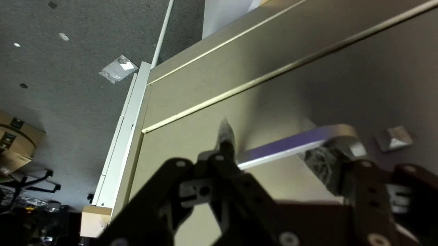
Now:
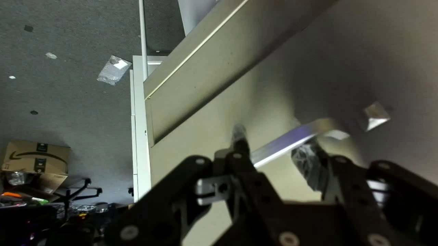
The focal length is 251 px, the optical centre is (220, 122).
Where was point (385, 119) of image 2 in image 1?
[407, 143]
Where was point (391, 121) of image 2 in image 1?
[413, 147]
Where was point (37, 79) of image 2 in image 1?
[41, 54]
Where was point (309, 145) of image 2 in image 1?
moved
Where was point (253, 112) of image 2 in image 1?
[259, 116]
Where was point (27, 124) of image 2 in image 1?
[12, 95]
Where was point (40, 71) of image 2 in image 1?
[46, 48]
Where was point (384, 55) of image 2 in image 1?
[413, 83]
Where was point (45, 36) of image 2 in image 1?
[65, 17]
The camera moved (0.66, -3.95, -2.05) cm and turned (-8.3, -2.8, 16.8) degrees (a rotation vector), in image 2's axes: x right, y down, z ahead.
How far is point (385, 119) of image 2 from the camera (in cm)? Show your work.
In image 1: (407, 143)
Lens distortion: small
Corrected for the turn = (407, 143) rotated by (8.3, 2.8, -16.8) degrees = (422, 47)
Parallax in y = 47 - 119 = -72 px
Pixels from centre = 47 - 122 = -75 px
Depth = (focal length * move down - pixels from centre * move ahead) / parallax = (251 * (-3.95) - (-75) * (-2.05)) / (-72) = (-991.45 - 153.75) / (-72) = -1145.2 / (-72) = 15.9 cm
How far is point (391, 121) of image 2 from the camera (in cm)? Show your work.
In image 1: (413, 147)
Lens distortion: small
Corrected for the turn = (413, 147) rotated by (8.3, 2.8, -16.8) degrees = (429, 50)
Parallax in y = 50 - 121 = -71 px
Pixels from centre = 50 - 122 = -72 px
Depth = (focal length * move down - pixels from centre * move ahead) / parallax = (251 * (-3.95) - (-72) * (-2.05)) / (-71) = (-991.45 - 147.6) / (-71) = -1139.05 / (-71) = 16.0 cm
